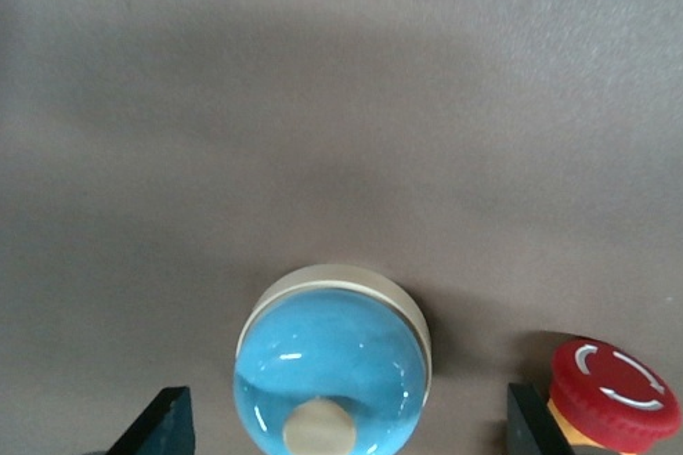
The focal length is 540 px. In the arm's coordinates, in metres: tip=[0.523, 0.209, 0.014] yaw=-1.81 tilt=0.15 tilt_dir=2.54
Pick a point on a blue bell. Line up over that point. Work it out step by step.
Blue bell: at (333, 372)
Going straight down, the gripper lands at: (349, 394)
Gap right in the image ≈ -0.003 m
Gap up in the image ≈ 0.016 m
Image right, in the arm's axes = (cos(yaw), sin(yaw)) = (cos(-1.81), sin(-1.81)) = (-0.237, -0.972)
Image up, in the arm's axes = (-sin(yaw), cos(yaw)) = (0.972, -0.237)
Move = gap right * image right + gap up * image up = -0.003 * (-0.237, -0.972) + 0.016 * (0.972, -0.237) = (0.016, -0.001) m
New position = tip + move = (0.523, 0.209) + (0.016, -0.001) = (0.539, 0.208) m
Length of the move = sqrt(0.016^2 + (-0.001)^2) = 0.016 m
Lined up before the move (within 0.02 m)? 0.016 < 0.02, so yes
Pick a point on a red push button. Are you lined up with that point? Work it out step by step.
Red push button: at (615, 390)
Going straight down, the gripper lands at: (349, 394)
Gap right in the image ≈ 0.078 m
Gap up in the image ≈ 0.006 m
Image right, in the arm's axes = (cos(yaw), sin(yaw)) = (cos(-1.81), sin(-1.81)) = (-0.237, -0.972)
Image up, in the arm's axes = (-sin(yaw), cos(yaw)) = (0.972, -0.237)
Move = gap right * image right + gap up * image up = 0.078 * (-0.237, -0.972) + 0.006 * (0.972, -0.237) = (-0.013, -0.077) m
New position = tip + move = (0.523, 0.209) + (-0.013, -0.077) = (0.510, 0.132) m
Length of the move = sqrt((-0.013)^2 + (-0.077)^2) = 0.078 m
Lined up (within 0.02 m)? 0.078 >= 0.02, so no
